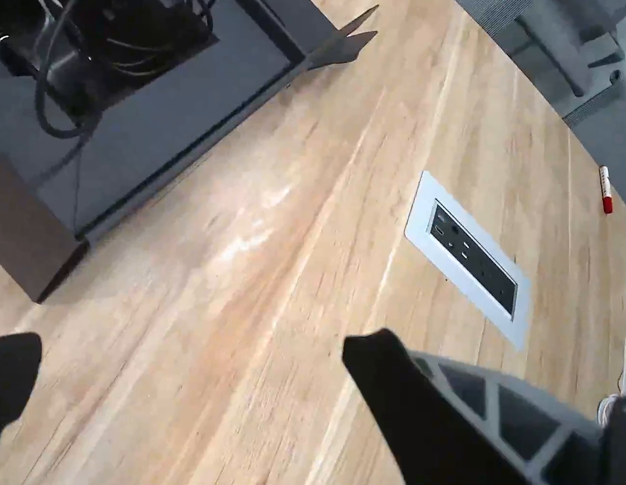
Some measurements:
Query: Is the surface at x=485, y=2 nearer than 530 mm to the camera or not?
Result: No.
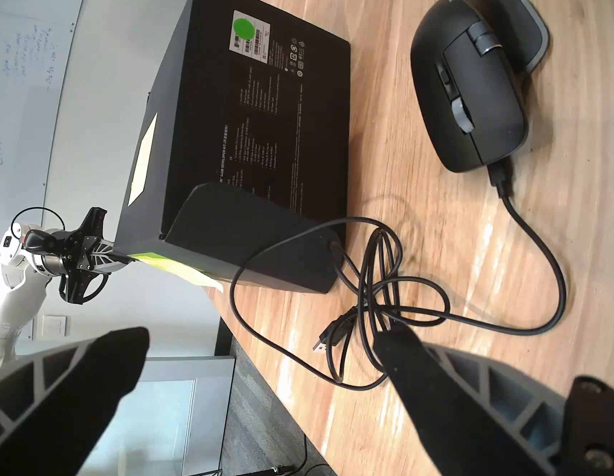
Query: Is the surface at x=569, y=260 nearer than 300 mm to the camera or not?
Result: Yes.
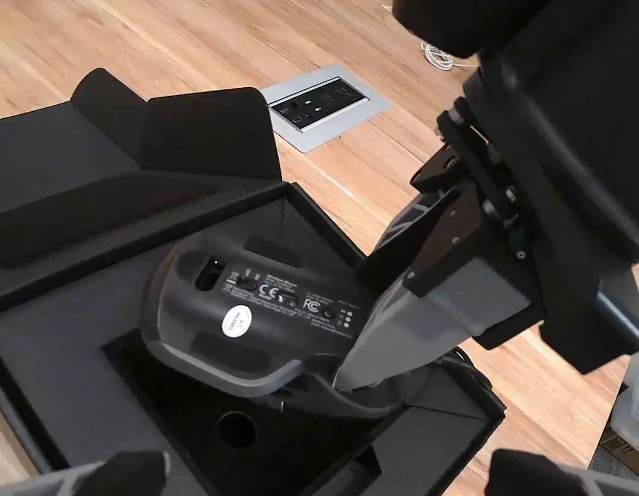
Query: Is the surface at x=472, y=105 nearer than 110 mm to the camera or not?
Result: No.
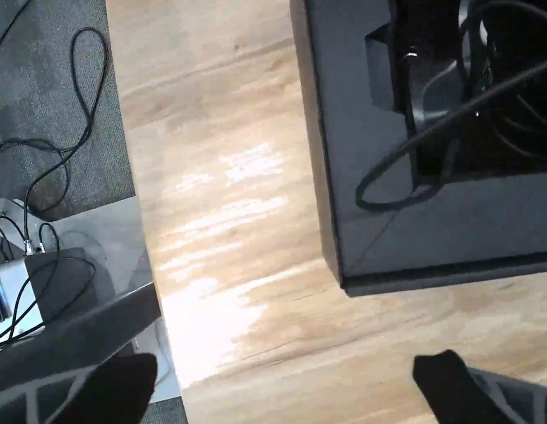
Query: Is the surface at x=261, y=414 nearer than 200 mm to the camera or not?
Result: No.
